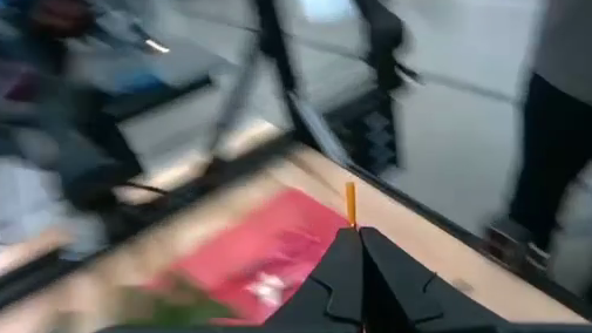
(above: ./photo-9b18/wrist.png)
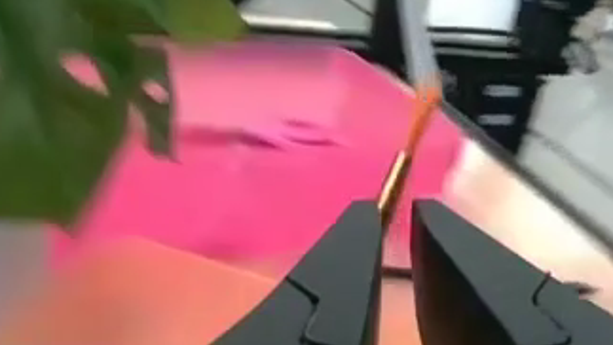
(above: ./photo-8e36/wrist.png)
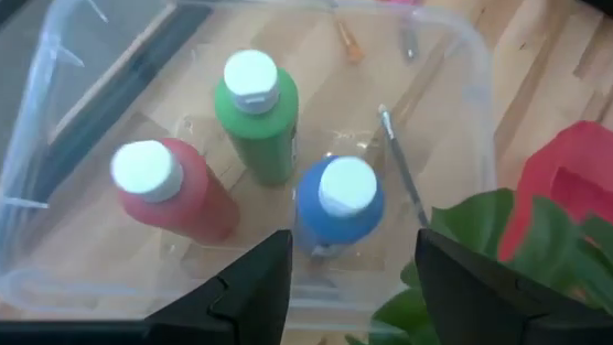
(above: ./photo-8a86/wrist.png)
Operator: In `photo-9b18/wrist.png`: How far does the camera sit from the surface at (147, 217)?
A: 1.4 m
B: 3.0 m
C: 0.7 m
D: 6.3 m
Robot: C
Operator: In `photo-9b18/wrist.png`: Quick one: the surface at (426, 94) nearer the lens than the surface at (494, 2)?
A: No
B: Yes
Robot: B
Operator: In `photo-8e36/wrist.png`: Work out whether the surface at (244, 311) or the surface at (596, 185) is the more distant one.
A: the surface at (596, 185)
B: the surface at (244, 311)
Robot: A
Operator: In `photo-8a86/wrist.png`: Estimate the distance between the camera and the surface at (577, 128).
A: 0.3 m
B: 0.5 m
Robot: A
